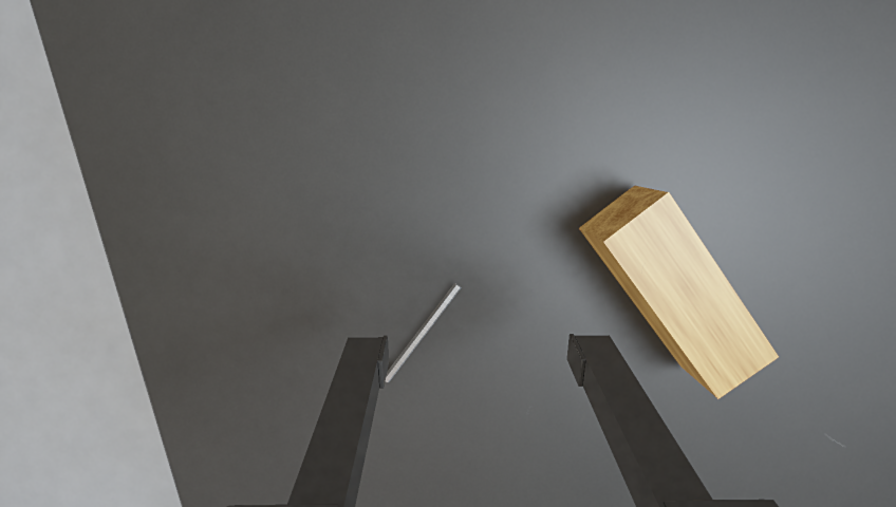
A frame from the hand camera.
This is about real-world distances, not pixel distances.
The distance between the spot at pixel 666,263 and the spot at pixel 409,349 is 10cm.
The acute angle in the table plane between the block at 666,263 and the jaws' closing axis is 52°.
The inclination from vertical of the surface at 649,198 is 0°.
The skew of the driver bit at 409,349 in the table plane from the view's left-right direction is 54°.
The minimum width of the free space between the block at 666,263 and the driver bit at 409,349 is 5cm.
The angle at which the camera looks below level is 76°.
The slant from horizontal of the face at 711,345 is 0°.
